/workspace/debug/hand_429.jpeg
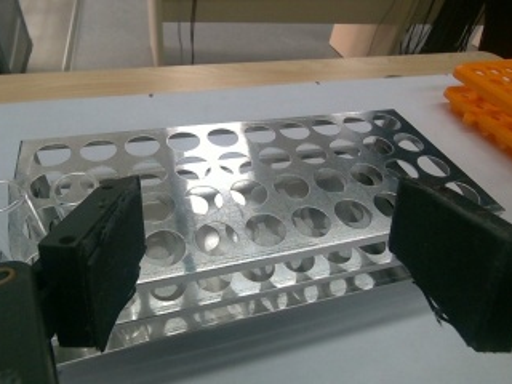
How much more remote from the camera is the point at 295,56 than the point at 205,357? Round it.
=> 185 centimetres
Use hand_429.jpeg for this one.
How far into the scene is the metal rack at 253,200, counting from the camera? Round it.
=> 17 centimetres
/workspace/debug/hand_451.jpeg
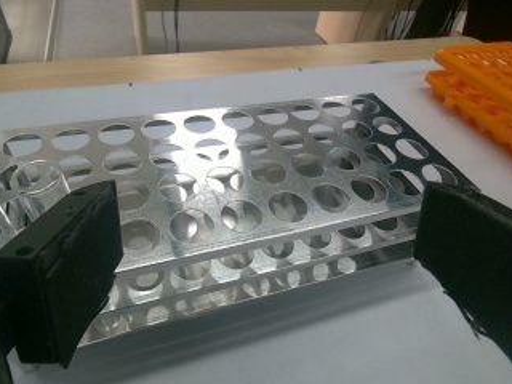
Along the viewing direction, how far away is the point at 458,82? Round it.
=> 40 centimetres
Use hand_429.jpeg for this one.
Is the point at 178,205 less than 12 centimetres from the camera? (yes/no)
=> No
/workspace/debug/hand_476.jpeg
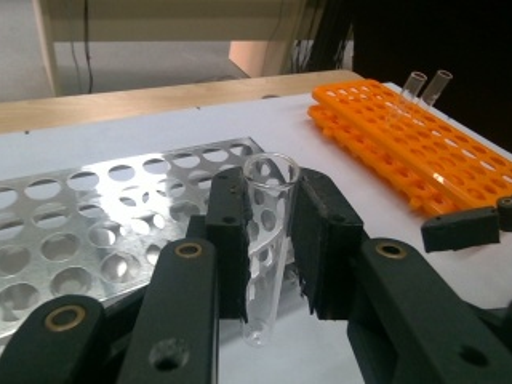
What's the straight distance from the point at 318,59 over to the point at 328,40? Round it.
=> 9 centimetres
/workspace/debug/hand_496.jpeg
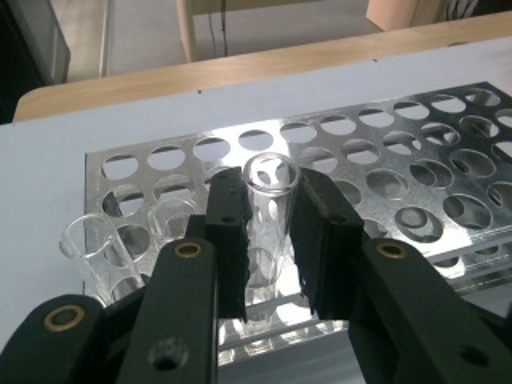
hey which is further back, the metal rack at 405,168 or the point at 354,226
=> The metal rack at 405,168
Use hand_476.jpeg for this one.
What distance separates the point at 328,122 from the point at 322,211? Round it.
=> 38 centimetres
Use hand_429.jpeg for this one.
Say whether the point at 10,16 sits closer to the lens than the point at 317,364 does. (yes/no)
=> No
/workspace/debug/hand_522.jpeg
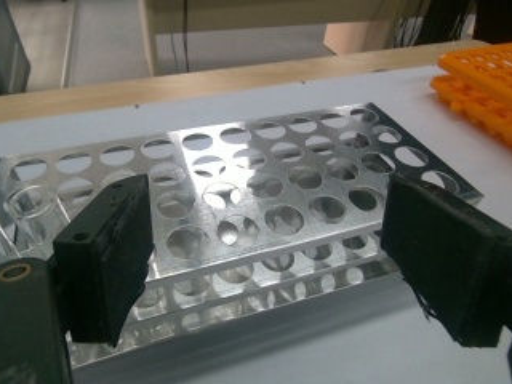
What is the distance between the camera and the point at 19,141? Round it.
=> 31 centimetres
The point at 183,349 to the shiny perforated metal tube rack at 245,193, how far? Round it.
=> 9 centimetres
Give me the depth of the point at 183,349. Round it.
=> 19 centimetres
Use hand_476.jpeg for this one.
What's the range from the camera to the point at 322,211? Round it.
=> 8 centimetres
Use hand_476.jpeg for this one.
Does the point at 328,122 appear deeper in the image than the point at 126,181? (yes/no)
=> Yes
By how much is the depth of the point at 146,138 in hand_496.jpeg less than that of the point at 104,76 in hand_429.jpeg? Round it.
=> 11 centimetres
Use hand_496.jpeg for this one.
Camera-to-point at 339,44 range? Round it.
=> 47 centimetres
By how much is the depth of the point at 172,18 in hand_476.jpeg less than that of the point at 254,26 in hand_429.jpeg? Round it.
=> 91 centimetres
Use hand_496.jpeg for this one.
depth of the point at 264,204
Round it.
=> 10 centimetres
